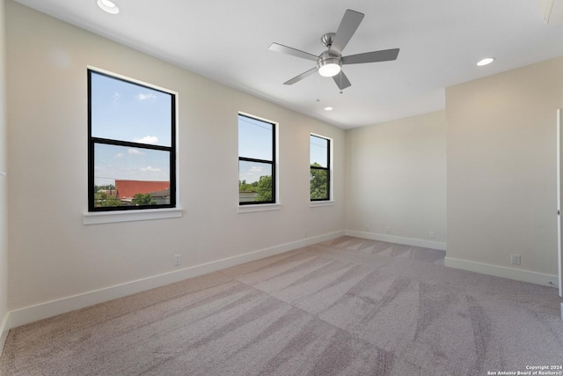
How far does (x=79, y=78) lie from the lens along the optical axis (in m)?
2.25

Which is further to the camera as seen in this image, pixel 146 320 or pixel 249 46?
pixel 249 46

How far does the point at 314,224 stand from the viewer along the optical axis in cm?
502

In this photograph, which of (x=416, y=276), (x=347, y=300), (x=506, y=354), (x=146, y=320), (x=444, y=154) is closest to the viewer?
(x=506, y=354)

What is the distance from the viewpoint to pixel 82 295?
225 cm

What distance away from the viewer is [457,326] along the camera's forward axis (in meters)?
1.97

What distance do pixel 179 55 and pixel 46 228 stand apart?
7.35 ft

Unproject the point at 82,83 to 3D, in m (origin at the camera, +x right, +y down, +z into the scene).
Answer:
(-1.97, -1.03, 2.27)

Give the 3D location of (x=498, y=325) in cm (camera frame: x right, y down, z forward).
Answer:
(187, 118, 198)

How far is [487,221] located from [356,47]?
117 inches

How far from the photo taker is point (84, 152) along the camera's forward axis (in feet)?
7.46

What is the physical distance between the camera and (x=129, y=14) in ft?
6.84

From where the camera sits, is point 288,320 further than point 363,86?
No

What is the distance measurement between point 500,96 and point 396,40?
1.92 meters

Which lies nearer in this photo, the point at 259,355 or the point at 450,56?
the point at 259,355

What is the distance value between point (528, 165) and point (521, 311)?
1.84 m

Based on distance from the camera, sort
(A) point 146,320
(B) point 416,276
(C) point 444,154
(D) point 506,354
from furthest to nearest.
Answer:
(C) point 444,154, (B) point 416,276, (A) point 146,320, (D) point 506,354

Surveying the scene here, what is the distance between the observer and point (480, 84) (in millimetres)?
3246

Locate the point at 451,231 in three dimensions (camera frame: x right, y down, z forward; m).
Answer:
(2.59, 0.66, 3.49)

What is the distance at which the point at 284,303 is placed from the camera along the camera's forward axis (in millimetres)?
2375

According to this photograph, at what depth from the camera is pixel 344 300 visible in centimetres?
244

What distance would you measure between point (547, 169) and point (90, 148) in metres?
5.25

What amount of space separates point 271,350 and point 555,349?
81.7 inches
